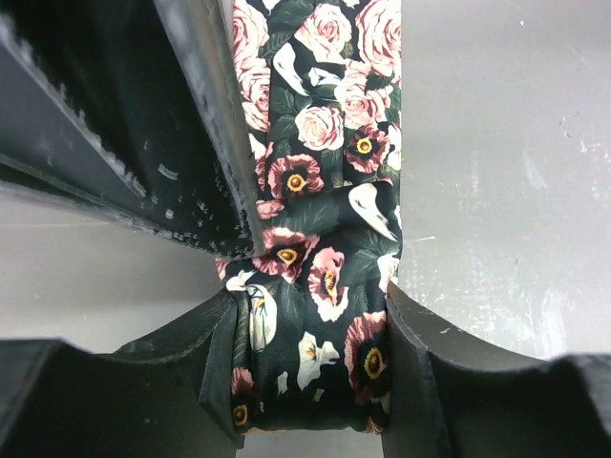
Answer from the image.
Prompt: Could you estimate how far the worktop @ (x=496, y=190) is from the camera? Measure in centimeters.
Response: The worktop @ (x=496, y=190) appears at a camera distance of 15.1 cm.

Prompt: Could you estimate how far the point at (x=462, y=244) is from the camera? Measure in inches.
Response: The depth of the point at (x=462, y=244) is 5.9 in.

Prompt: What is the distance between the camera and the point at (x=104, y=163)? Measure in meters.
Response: The depth of the point at (x=104, y=163) is 0.072 m.

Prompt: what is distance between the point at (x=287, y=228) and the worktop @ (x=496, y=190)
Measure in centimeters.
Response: The distance separating the point at (x=287, y=228) and the worktop @ (x=496, y=190) is roughly 9.3 cm.

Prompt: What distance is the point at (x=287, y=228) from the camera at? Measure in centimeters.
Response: The point at (x=287, y=228) has a depth from the camera of 11.2 cm.

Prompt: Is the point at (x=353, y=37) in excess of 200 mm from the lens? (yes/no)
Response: No.

